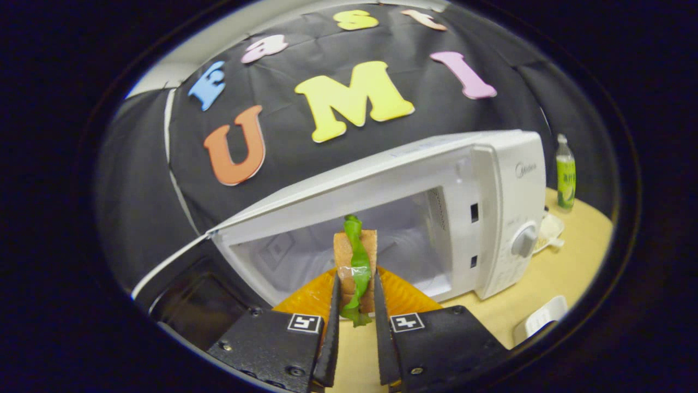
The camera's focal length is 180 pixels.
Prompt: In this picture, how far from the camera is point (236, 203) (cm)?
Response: ~57.2 centimetres

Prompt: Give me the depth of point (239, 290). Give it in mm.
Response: ~659 millimetres

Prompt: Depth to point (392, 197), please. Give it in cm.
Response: ~12.8 centimetres

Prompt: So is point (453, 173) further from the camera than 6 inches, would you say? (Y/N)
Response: N

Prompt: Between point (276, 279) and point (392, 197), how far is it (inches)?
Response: ~8.0 inches

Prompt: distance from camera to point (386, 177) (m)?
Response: ~0.124 metres

